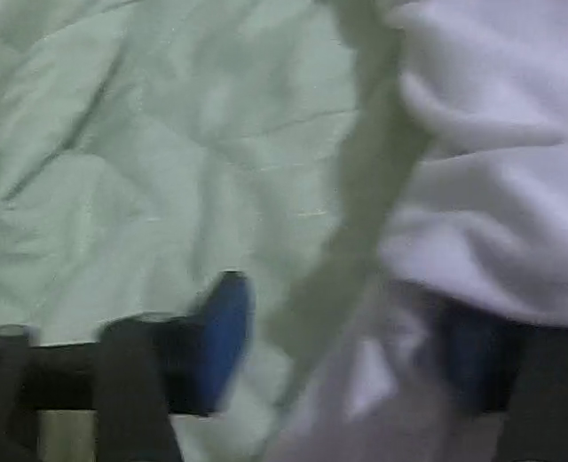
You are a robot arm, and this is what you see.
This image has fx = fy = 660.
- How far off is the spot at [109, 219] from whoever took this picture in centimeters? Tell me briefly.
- 22.1cm.
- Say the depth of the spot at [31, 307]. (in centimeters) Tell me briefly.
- Somewhere near 21.5cm.
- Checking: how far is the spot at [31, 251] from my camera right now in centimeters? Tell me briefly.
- 22.3cm or so.
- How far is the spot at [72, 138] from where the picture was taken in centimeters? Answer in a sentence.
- That's 23.5cm.
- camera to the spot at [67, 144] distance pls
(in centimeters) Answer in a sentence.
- It's about 23.4cm away.
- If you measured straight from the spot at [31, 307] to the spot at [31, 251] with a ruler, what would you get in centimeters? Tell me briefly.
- 2.1cm
